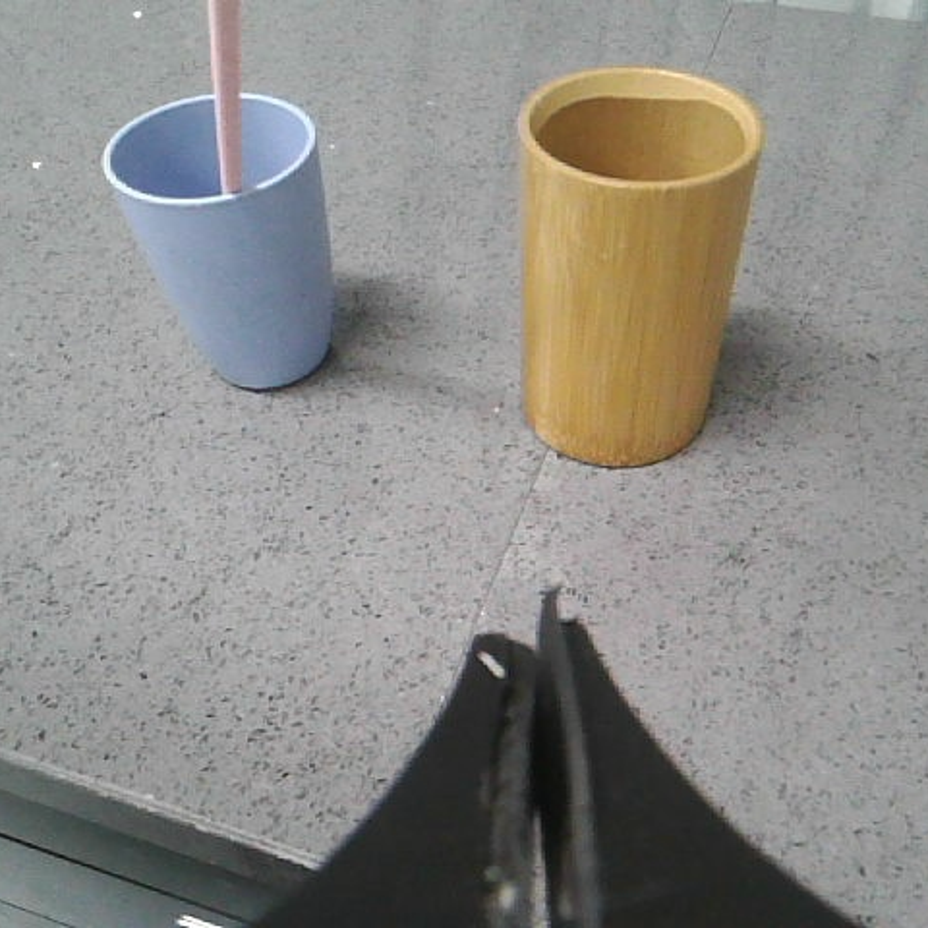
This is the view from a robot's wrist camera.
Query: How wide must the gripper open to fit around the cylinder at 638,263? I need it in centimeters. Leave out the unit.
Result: 7.6
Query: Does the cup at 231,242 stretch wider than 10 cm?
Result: nope
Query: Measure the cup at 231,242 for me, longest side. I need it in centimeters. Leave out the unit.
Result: 11.9
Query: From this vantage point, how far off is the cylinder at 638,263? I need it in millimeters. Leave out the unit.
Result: 315
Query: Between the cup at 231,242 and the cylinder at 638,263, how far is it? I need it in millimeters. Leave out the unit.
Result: 151
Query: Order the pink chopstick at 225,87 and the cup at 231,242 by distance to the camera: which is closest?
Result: pink chopstick
